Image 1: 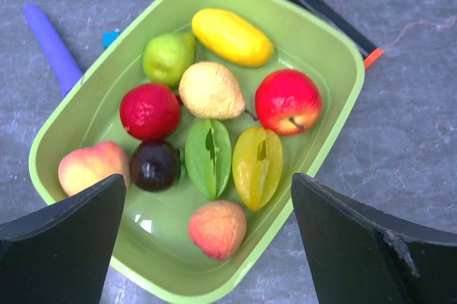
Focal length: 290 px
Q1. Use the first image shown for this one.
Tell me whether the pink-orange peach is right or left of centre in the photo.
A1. left

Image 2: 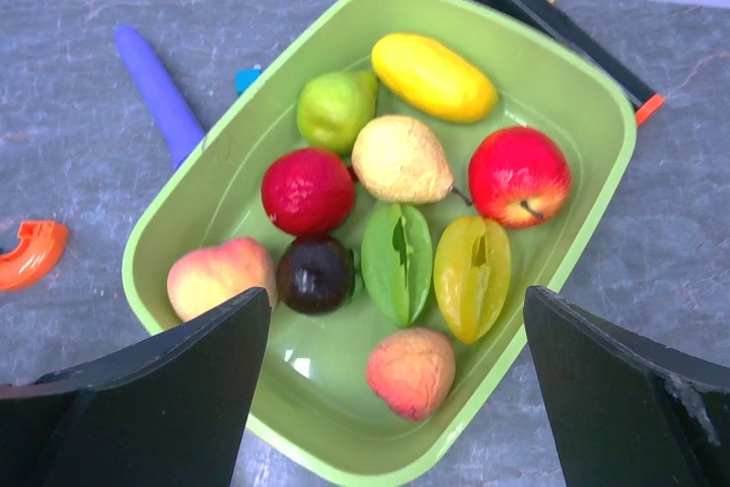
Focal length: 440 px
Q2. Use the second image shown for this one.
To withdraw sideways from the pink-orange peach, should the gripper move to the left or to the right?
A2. right

